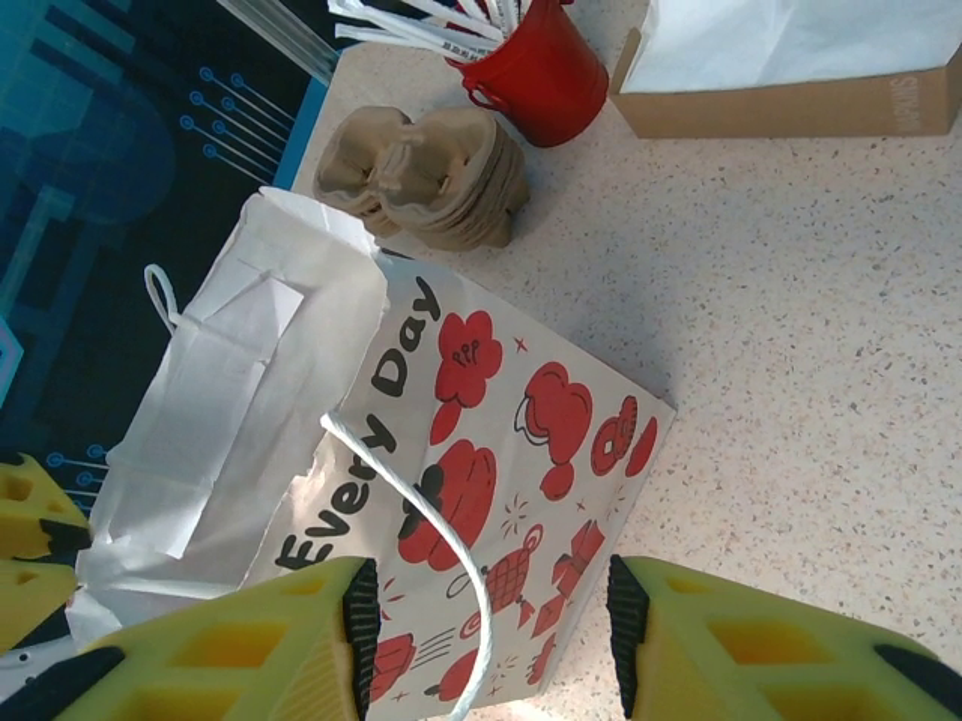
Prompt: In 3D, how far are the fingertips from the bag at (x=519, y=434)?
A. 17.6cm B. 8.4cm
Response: A.

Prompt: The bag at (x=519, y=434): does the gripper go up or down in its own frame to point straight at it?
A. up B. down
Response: B.

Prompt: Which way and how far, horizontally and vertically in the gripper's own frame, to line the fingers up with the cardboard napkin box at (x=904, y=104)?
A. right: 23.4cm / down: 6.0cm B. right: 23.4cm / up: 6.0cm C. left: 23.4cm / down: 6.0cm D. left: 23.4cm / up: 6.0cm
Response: B.

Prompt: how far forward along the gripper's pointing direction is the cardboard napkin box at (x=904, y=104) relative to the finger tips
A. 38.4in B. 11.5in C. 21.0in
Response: B.

